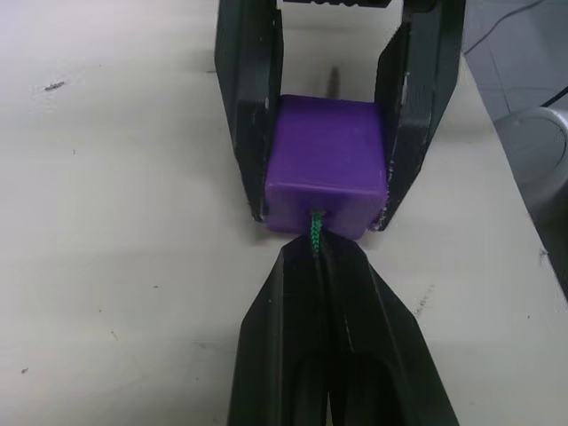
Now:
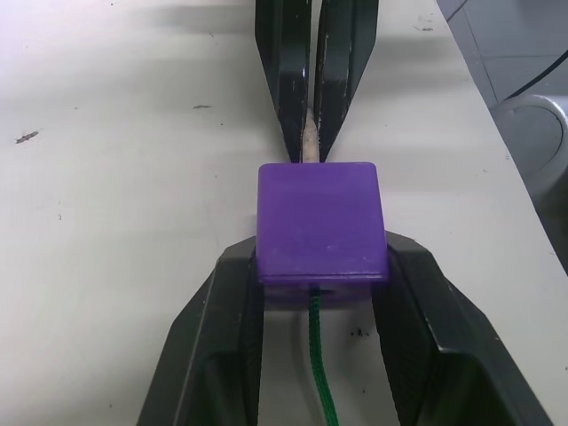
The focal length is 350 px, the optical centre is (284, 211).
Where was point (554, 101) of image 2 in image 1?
[559, 114]
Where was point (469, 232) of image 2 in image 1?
[447, 195]
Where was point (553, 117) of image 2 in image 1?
[557, 129]
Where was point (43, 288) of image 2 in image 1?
[51, 210]
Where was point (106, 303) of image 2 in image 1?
[105, 226]
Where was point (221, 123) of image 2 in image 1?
hidden
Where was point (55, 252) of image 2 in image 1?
[66, 181]
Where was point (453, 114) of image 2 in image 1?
hidden
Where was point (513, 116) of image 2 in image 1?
[518, 127]
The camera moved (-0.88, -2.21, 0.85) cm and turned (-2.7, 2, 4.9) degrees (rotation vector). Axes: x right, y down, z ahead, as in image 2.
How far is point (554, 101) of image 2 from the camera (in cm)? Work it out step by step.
Same point in image 1: (559, 114)
Lens distortion: too large to triangulate
Depth: about 25.8 cm
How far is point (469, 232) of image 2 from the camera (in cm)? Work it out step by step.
Same point in image 1: (447, 195)
Lens distortion: small
Without the rotation = (447, 195) rotated by (2.7, -2, -4.9) degrees = (430, 166)
Parallax in y = 166 - 232 = -66 px
Pixels from centre = 166 - 211 = -45 px
Depth = (focal length * move down - pixels from centre * move ahead) / parallax = (350 * (-2.21) - (-45) * 0.85) / (-66) = (-773.5 - (-38.25)) / (-66) = -735.25 / (-66) = 11.1 cm
